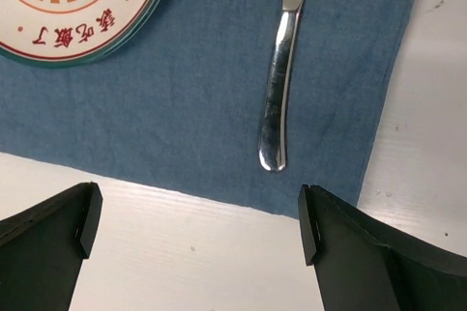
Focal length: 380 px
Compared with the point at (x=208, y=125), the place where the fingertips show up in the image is lower.
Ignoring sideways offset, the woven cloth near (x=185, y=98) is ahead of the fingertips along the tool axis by 11.4 cm.
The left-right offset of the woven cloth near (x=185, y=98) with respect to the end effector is 1.4 cm to the left.
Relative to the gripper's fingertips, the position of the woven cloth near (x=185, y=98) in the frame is higher.
